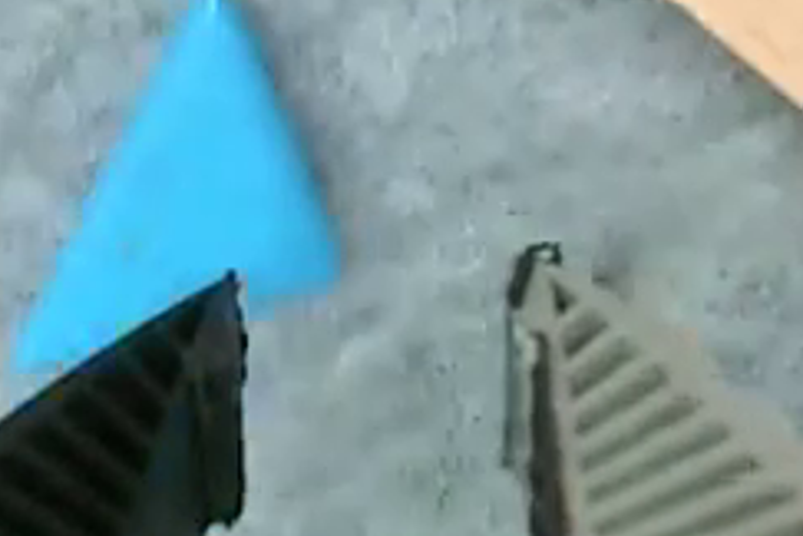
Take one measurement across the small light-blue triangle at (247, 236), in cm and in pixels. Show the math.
Physical size ≈ 2.7 cm
Edge pixels: (105, 164), (331, 280)
Apparent size = √((331 − 105)² + (280 − 164)²) = 254 px
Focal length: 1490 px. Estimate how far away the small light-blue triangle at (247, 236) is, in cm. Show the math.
Distance from the camera = focal length × physical size / apparent size = 1490 × 2.7 / 254 = 15.8 cm
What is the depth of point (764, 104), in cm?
14.9
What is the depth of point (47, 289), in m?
0.152
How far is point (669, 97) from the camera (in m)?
0.147
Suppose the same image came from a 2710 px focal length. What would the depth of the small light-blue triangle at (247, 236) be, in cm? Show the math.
Distance from the camera = focal length × physical size / apparent size = 2710 × 2.7 / 254 = 28.8 cm
